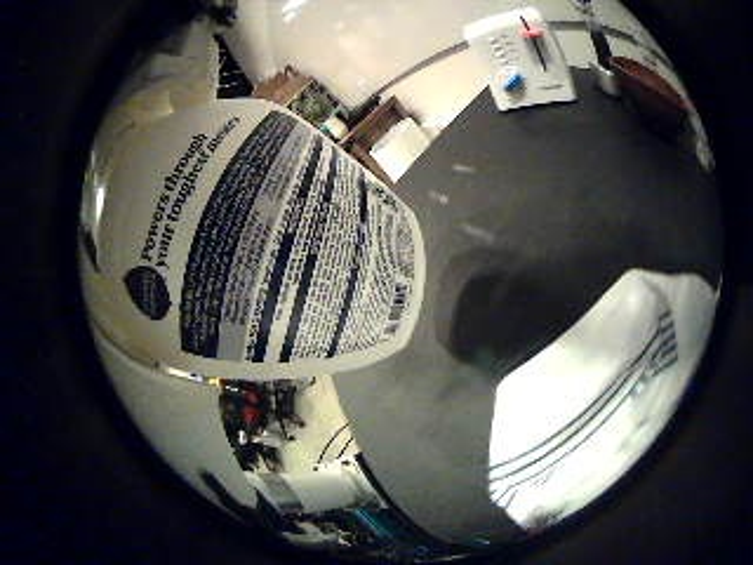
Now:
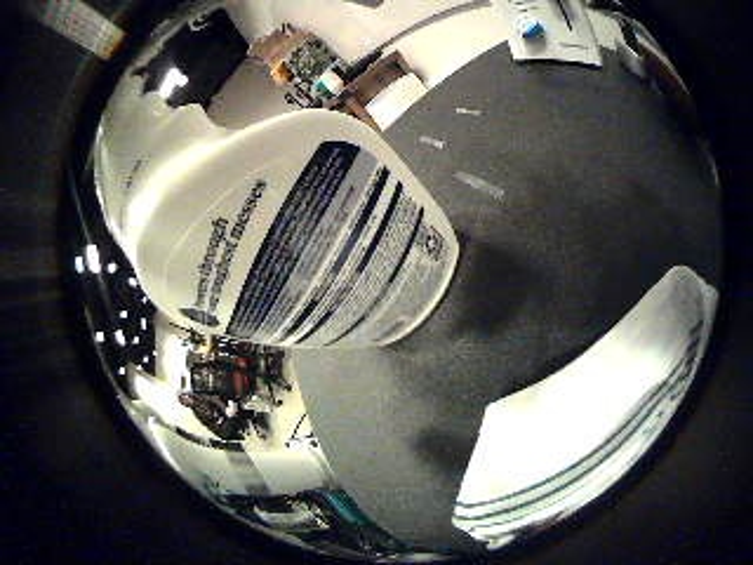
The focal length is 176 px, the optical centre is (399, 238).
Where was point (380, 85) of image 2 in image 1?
[380, 130]
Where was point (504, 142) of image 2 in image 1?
[493, 195]
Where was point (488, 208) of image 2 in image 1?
[483, 248]
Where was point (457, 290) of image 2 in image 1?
[467, 307]
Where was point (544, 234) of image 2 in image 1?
[522, 263]
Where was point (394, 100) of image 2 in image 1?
[396, 147]
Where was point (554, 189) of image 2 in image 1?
[528, 230]
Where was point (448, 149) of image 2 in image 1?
[451, 203]
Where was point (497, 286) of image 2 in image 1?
[493, 301]
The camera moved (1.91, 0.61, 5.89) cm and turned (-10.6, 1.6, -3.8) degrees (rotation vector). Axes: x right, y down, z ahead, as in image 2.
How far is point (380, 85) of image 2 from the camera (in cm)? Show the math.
Match in image 1: (380, 130)
Lens distortion: too large to triangulate
Depth by eye ≈ 75.0 cm
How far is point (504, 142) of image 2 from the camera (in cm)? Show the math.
Match in image 1: (493, 195)
Lens distortion: too large to triangulate
Depth by eye ≈ 13.7 cm
